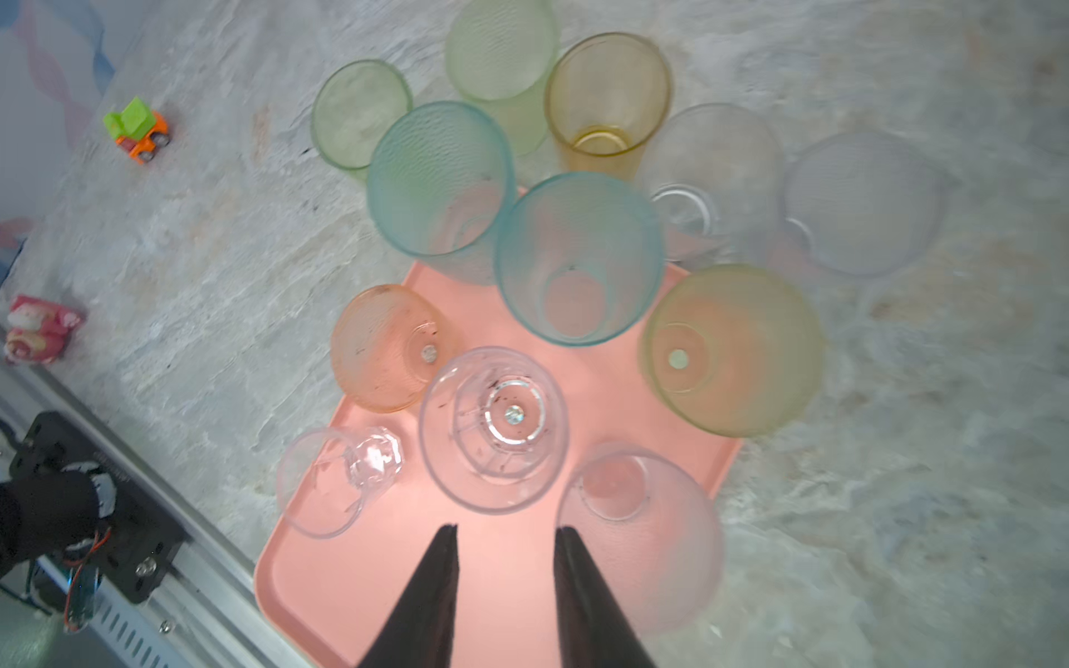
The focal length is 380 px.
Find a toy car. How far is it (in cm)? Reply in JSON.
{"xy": [139, 131], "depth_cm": 36.0}
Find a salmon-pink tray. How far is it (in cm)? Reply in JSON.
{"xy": [328, 585], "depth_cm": 30.4}
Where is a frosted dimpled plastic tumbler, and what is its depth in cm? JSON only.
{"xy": [440, 177], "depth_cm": 19.6}
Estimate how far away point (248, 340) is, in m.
0.344
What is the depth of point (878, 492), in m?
0.247
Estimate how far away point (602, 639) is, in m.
0.061
